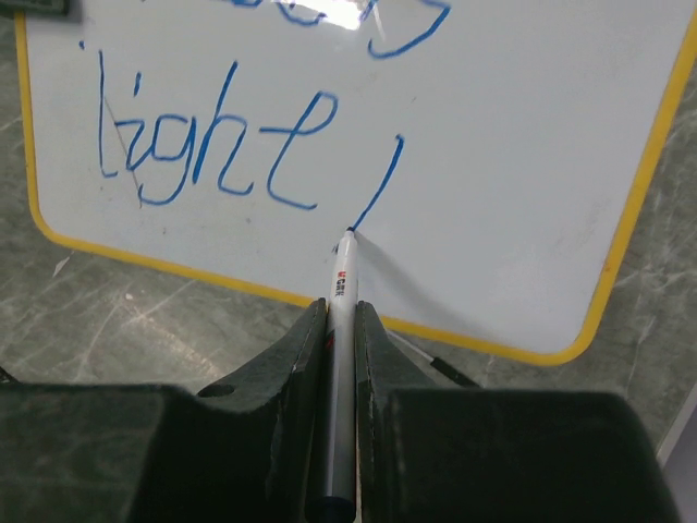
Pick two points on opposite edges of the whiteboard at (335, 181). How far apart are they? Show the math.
Actual span ≈ 29.6 cm
Opposite edges: (29, 181), (648, 181)
Span in pixels = 648 - 29 = 619 px
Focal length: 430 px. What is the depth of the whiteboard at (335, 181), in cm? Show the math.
Distance = focal length * actual span / span in pixels = 430 * 29.6 / 619 = 20.6 cm
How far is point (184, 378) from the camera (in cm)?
43.0
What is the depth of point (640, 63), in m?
0.155
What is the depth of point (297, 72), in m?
0.185
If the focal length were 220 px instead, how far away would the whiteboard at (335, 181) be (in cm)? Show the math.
Distance = focal length * actual span / span in pixels = 220 * 29.6 / 619 = 10.5 cm
